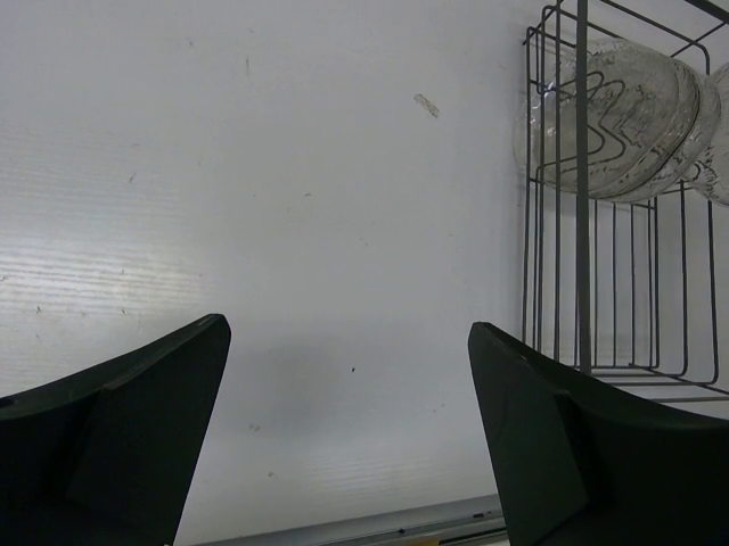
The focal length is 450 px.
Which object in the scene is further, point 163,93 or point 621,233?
point 621,233

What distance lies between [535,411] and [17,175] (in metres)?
0.355

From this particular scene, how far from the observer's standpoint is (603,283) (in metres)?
0.517

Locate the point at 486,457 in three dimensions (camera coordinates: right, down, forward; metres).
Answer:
(0.120, 0.178, 0.438)

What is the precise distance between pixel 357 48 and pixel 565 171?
0.233 m

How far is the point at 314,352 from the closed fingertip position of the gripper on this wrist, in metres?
0.233

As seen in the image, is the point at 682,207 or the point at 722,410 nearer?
the point at 682,207

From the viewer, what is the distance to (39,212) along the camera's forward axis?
30.3 cm

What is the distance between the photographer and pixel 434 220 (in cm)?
43.4

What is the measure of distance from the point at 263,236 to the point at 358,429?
18.4 centimetres

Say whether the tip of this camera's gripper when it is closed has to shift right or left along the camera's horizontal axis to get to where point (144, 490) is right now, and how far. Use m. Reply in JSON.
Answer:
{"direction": "left", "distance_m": 0.042}

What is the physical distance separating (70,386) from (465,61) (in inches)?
18.86

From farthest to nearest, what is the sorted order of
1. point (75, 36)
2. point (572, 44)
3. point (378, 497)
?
point (572, 44), point (378, 497), point (75, 36)

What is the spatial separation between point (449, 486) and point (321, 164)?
12.57 inches

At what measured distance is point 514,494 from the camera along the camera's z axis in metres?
0.106

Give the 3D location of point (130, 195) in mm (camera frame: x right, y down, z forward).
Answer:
(-172, -61, 327)

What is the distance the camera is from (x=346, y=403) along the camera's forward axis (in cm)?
38.4

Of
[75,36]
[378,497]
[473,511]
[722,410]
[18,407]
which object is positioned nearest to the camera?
[18,407]

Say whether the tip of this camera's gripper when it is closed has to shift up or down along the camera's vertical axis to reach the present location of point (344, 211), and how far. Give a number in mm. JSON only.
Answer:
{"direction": "up", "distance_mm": 75}

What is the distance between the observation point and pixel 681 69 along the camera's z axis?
1.282 ft

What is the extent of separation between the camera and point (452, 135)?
1.476 ft

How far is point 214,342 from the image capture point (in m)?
0.139

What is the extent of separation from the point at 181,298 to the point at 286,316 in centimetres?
8.2

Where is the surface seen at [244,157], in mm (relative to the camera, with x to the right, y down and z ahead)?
(-98, -98, 364)

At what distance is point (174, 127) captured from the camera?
343 millimetres

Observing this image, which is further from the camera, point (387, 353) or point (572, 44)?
point (572, 44)

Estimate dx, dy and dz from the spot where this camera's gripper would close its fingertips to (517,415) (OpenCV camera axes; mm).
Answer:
(42, 16, -45)
